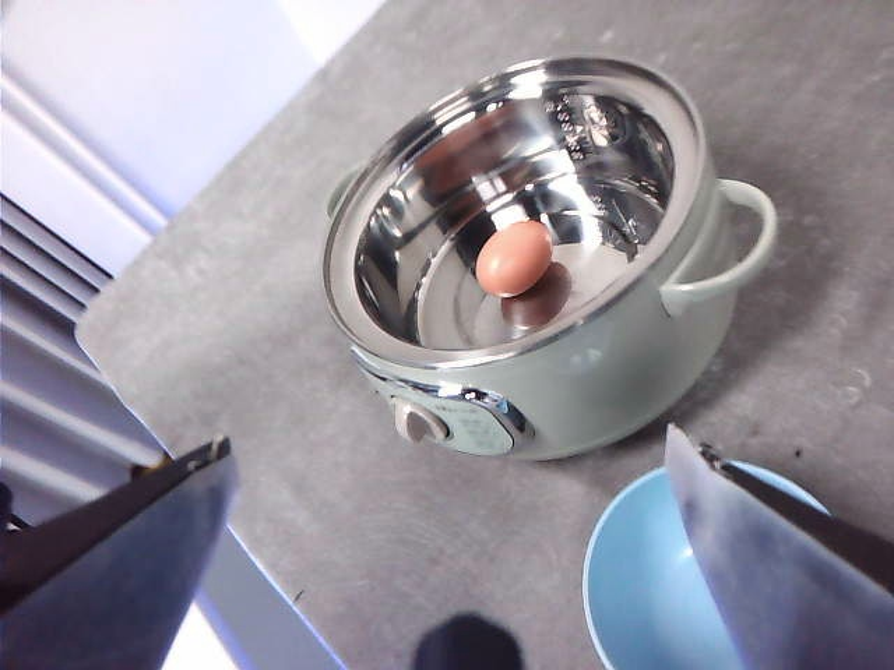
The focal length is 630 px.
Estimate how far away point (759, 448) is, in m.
0.359
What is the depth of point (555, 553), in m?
0.377
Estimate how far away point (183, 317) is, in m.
0.683
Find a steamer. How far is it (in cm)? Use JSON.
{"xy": [559, 378], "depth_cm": 30.9}
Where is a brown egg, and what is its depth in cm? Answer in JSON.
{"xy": [516, 257], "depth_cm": 40.4}
